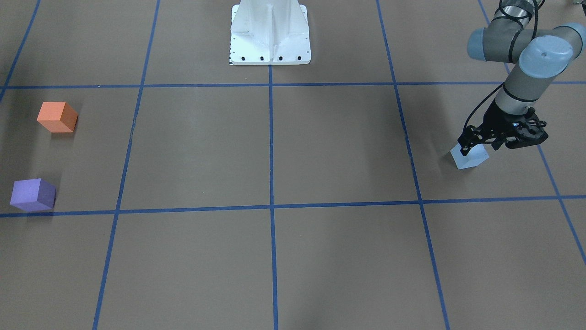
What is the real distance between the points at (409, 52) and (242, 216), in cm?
78.7
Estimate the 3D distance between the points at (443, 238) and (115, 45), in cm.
115.0
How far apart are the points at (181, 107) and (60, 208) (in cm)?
40.9
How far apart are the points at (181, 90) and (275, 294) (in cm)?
65.2
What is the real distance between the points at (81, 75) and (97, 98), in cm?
10.4
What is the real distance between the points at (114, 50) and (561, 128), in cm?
143.7
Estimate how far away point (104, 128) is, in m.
0.906
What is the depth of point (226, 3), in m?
1.132
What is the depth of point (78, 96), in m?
0.944
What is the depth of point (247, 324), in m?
0.720
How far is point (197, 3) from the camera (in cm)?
112.6
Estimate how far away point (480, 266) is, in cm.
79.3
